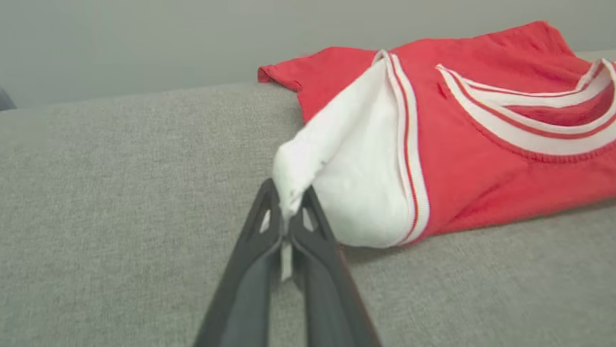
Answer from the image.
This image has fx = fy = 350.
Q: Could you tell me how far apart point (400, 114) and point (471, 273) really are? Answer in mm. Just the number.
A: 91
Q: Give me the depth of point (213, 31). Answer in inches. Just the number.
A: 18.1
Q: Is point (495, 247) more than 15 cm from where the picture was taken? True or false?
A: true
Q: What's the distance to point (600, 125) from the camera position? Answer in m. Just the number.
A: 0.235
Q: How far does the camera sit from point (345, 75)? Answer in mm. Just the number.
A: 314
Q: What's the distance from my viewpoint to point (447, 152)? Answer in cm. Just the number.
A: 20.4
